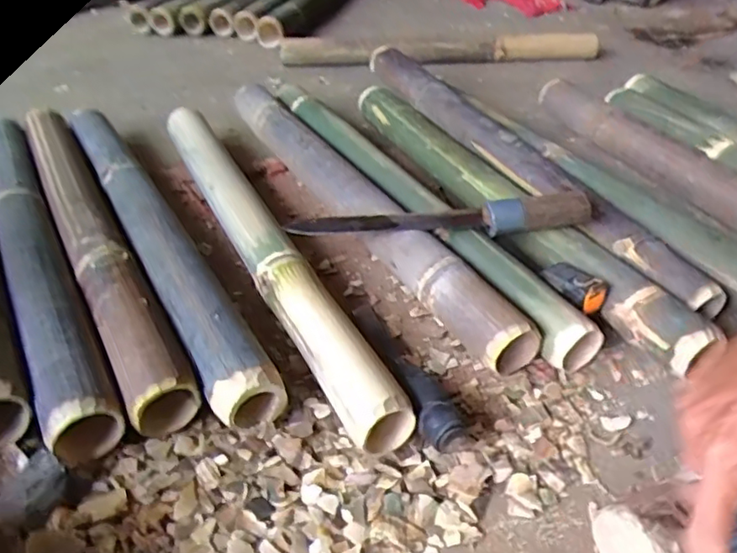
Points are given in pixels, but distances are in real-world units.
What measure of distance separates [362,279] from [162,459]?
0.915 ft

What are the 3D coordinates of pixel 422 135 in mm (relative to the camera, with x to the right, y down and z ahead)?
(74, -195, 841)

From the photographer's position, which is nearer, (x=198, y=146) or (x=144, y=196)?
(x=144, y=196)

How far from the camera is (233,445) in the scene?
50.4 cm

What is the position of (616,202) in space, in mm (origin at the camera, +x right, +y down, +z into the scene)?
(277, -82, 680)

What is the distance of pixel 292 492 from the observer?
473 millimetres

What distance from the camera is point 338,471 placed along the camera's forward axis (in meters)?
0.487

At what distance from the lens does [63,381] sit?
18.69 inches

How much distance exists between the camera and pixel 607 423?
52.8 cm

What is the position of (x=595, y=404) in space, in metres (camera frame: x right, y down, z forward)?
(0.203, 0.115, 0.544)

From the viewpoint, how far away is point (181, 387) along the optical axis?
18.90 inches

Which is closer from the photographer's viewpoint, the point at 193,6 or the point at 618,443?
the point at 618,443

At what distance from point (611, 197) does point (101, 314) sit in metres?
0.549

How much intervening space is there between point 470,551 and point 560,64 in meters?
0.984

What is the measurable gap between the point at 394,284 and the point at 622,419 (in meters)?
0.261

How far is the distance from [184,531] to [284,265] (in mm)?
257

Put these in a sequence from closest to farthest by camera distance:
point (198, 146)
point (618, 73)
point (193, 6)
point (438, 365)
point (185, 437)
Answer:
point (185, 437) < point (438, 365) < point (198, 146) < point (618, 73) < point (193, 6)

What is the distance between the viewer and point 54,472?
0.449 meters

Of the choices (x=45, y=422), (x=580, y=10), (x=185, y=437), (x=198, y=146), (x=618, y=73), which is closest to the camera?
(x=45, y=422)

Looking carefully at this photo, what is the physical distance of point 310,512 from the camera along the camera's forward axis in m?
0.458

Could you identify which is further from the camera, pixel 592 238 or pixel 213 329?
pixel 592 238

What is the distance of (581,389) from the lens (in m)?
0.557

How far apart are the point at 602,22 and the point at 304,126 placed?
79.8cm
